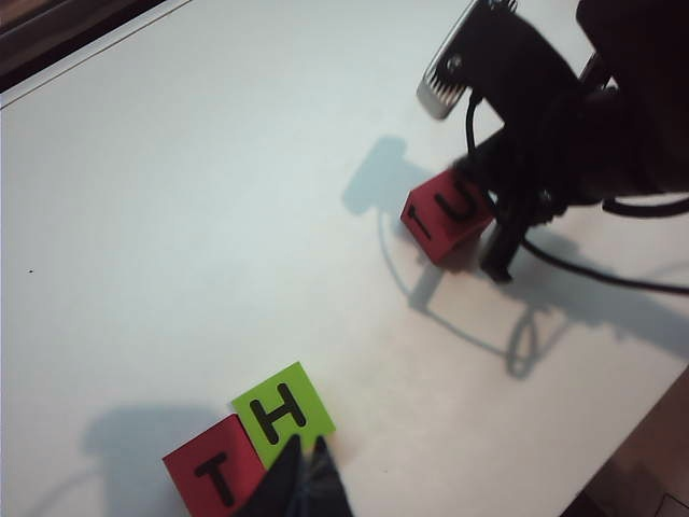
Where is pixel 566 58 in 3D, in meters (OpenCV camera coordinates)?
(0.213, -0.201, 0.492)

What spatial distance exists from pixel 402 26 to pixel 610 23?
34.3 cm

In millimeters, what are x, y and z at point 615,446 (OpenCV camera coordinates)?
(199, 142, 373)

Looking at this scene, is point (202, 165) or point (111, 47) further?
point (111, 47)

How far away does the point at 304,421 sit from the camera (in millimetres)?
319

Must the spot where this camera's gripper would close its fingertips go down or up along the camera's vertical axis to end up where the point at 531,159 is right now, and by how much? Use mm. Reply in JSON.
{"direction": "up", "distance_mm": 95}

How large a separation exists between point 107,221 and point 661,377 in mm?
468

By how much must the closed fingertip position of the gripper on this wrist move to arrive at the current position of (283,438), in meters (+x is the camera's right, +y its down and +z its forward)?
(-0.036, 0.077, 0.220)

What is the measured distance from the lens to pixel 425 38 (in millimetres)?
490

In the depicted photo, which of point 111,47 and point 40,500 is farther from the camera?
point 111,47

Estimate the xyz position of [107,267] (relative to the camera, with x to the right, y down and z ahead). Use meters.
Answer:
(-0.199, 0.006, 0.396)

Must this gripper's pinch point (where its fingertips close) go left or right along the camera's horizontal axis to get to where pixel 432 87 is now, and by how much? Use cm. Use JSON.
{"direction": "right", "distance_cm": 5.3}

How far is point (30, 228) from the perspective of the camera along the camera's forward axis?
0.403 meters

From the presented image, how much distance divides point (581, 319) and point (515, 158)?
18.2 centimetres

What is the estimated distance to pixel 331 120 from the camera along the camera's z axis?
1.487 feet

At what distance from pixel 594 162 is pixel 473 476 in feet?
0.781

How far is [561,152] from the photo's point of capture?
26.6cm

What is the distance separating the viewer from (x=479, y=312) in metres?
0.401

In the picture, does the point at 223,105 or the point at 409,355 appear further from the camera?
the point at 223,105

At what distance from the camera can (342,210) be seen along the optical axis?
0.424 metres

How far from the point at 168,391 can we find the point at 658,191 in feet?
1.118

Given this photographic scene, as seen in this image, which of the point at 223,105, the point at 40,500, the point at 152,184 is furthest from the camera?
the point at 223,105

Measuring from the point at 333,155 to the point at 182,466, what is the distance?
0.275 m

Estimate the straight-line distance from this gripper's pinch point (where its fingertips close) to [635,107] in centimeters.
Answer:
20.5

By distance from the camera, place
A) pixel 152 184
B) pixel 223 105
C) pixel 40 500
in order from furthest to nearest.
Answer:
pixel 223 105, pixel 152 184, pixel 40 500

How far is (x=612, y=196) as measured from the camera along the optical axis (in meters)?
0.260

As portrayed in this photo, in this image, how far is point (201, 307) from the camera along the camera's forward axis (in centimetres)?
39.0
